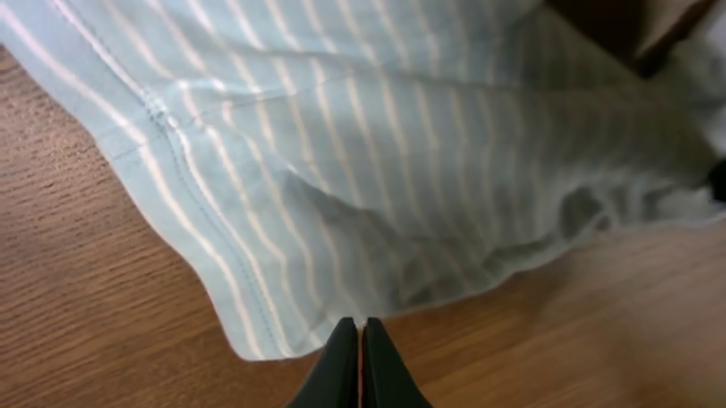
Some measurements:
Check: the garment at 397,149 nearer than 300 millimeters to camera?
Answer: Yes.
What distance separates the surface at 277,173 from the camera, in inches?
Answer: 5.1
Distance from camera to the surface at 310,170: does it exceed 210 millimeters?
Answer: No.
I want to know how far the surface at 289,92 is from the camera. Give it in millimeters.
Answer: 122
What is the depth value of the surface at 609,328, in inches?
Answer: 7.8
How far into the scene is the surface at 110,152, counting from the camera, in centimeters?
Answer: 11.6
